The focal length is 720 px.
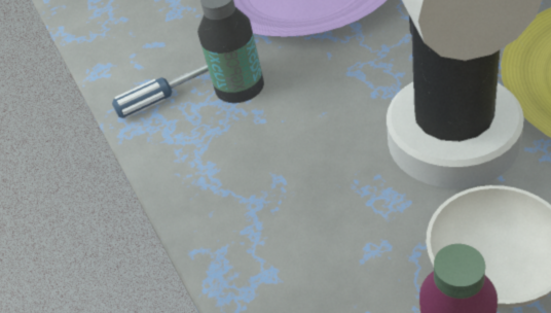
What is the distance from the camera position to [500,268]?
54.1cm

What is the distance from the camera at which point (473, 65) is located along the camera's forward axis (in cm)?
53.5

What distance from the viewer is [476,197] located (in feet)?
1.856

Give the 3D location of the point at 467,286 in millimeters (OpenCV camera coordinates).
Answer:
(110, 75, 410)

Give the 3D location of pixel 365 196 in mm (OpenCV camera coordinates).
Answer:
(77, 34, 615)

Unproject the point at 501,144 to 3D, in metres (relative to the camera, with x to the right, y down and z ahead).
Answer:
(0.185, -0.010, 0.583)

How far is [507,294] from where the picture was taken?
52.4 centimetres

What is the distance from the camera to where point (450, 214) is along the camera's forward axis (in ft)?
1.848

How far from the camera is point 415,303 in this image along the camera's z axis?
0.538 m

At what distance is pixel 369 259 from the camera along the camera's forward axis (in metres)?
0.571

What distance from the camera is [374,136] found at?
0.661m

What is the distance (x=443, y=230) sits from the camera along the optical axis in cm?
55.9
